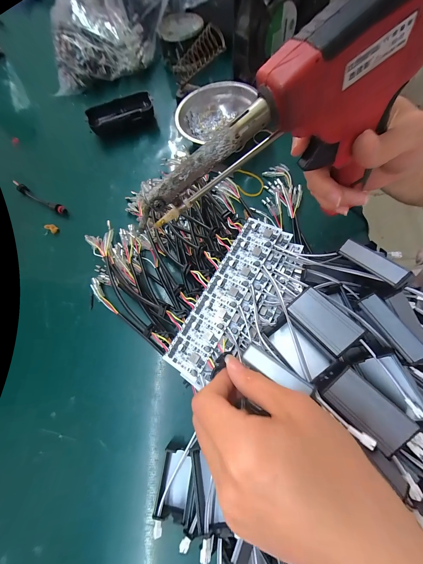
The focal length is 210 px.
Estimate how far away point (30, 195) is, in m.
0.316
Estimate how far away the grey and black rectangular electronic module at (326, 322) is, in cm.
17.0
